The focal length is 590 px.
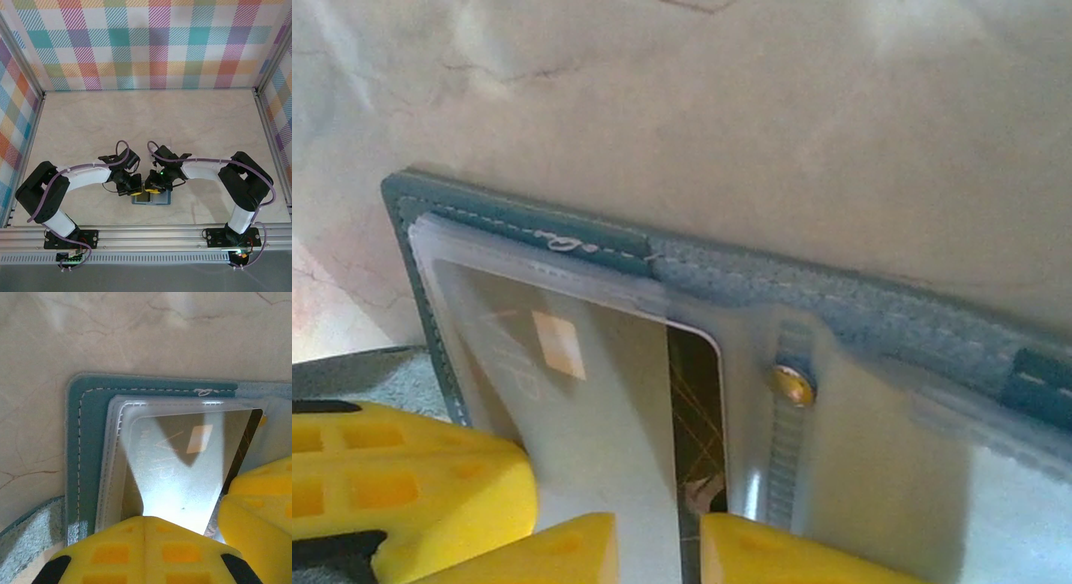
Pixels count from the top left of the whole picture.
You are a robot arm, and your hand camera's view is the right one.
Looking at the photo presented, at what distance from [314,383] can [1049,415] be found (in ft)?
0.446

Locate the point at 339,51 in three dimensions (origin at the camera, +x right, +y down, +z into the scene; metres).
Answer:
(-0.057, -0.040, 0.096)

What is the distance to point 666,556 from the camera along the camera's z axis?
10.2cm

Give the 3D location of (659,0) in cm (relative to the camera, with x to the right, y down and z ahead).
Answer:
(-0.2, -3.0, 6.3)

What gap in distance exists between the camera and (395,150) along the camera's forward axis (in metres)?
0.101

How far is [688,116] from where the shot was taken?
0.068 metres

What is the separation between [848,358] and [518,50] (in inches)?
2.20

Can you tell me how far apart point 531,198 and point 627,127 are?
0.91 inches

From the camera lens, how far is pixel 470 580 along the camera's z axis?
6.7 centimetres

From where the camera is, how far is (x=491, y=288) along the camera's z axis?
0.094 m

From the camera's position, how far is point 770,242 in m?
0.070

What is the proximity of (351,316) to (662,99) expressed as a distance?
0.118m

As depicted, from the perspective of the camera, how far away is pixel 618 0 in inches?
2.56

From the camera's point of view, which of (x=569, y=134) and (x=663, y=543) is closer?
(x=569, y=134)

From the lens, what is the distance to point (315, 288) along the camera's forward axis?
15.1 centimetres

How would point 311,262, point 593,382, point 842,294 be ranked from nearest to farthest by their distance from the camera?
point 842,294, point 593,382, point 311,262

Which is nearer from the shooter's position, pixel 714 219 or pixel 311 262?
pixel 714 219
